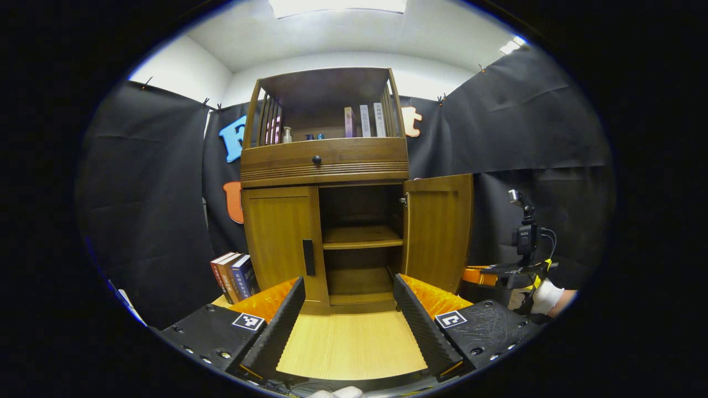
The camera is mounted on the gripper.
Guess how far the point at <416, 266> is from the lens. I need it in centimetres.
Roughly 45 cm.

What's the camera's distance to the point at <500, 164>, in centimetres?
It's about 65 cm away.

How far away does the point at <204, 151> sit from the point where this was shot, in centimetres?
I'd estimate 85 cm.

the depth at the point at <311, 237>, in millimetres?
The point at <311, 237> sits about 523 mm away.

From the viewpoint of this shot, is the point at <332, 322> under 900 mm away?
yes

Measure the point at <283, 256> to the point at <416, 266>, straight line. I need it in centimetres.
They're about 42 cm apart.

